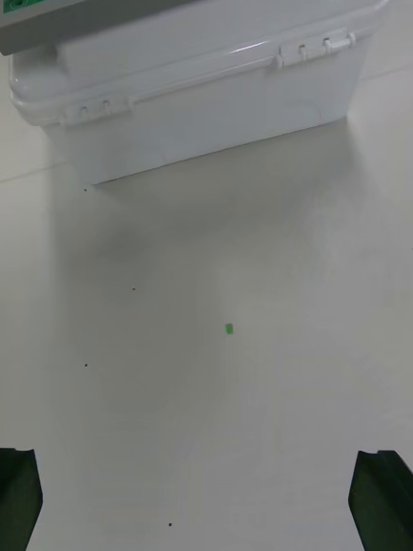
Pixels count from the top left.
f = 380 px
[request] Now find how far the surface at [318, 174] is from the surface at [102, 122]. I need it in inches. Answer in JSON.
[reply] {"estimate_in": 7.0}
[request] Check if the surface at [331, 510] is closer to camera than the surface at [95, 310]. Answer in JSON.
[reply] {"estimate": true}
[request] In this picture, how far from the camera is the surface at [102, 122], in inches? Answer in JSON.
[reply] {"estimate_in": 10.6}
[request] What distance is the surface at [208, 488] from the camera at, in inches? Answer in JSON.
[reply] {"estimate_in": 9.5}
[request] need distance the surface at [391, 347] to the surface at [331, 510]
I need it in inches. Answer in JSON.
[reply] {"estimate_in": 4.4}
